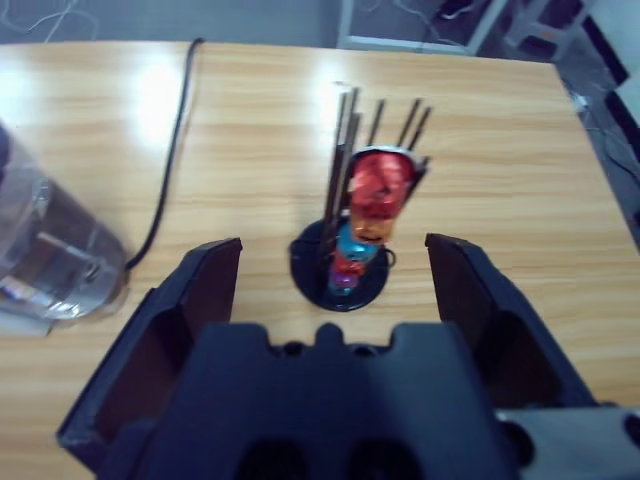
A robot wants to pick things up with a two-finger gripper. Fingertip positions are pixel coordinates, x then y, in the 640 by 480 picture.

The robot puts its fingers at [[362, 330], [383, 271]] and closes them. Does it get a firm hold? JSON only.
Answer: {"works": false, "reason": "slips"}

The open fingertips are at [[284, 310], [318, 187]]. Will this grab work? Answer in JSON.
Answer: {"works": false, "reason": "finger_hits_object"}

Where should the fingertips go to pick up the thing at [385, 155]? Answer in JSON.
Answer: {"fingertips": [[312, 152], [431, 195]]}

